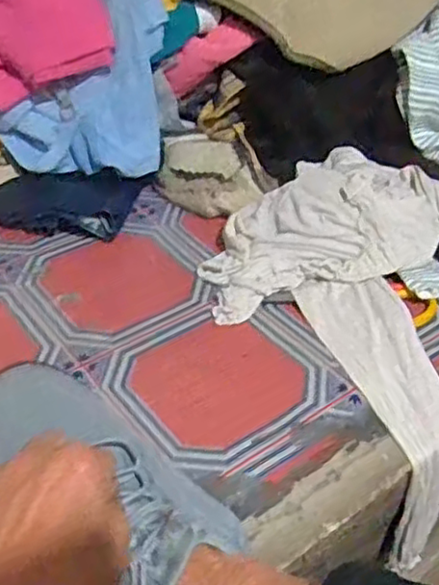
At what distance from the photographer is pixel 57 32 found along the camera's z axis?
69.7 cm

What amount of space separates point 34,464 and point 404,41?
63.2 centimetres

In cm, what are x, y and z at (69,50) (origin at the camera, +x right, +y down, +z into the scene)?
(-14.7, -24.1, 69.9)

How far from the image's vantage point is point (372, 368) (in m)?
0.565

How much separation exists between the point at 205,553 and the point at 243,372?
209 millimetres

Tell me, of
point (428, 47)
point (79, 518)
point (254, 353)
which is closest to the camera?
point (79, 518)

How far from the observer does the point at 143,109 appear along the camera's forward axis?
2.391 ft

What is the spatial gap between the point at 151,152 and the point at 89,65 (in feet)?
0.349

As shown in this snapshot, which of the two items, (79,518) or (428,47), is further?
(428,47)

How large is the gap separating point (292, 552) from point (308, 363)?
0.175 meters

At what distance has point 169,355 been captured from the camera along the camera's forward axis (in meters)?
0.593

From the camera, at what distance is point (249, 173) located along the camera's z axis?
77.3 cm

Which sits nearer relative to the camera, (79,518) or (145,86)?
(79,518)

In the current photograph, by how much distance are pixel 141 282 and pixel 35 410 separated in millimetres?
260

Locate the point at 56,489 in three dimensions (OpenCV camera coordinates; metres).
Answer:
(-0.072, 0.088, 0.305)

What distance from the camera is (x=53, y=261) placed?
697 mm

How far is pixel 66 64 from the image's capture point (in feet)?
2.304

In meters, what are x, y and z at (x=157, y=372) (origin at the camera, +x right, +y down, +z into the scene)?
(-0.052, 0.069, 0.576)

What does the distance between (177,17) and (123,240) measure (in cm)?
24.1

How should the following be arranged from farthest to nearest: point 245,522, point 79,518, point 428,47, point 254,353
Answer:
point 428,47 > point 254,353 > point 245,522 > point 79,518

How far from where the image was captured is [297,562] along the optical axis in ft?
1.490

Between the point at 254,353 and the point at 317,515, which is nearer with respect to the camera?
the point at 317,515

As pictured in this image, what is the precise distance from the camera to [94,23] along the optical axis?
0.694 metres
